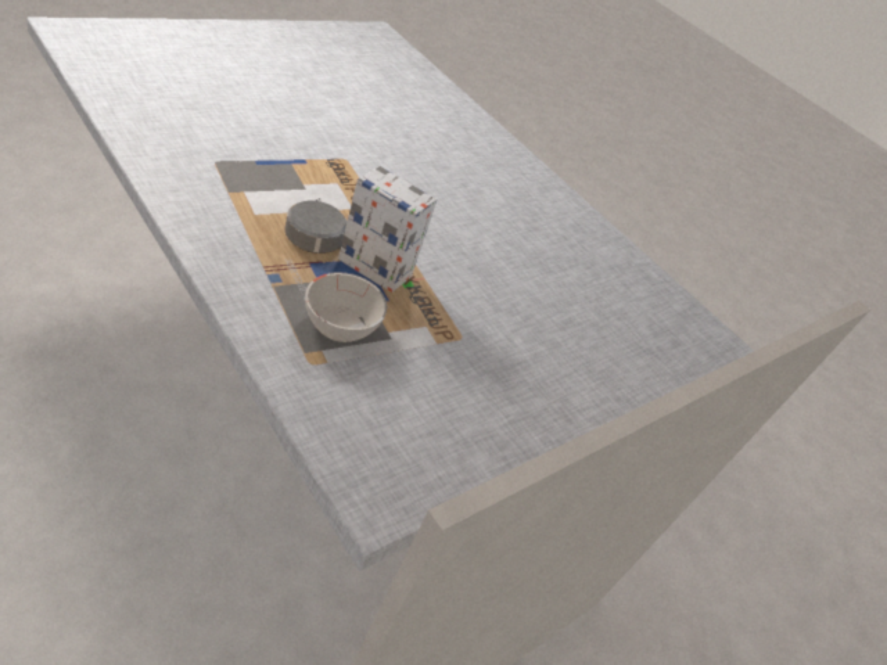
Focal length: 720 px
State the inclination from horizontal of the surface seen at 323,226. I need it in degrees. 1 degree
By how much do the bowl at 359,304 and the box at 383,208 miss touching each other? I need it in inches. 2.1 inches
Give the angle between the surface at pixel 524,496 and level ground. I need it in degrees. 90 degrees
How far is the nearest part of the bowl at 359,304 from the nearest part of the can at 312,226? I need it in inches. 3.4 inches
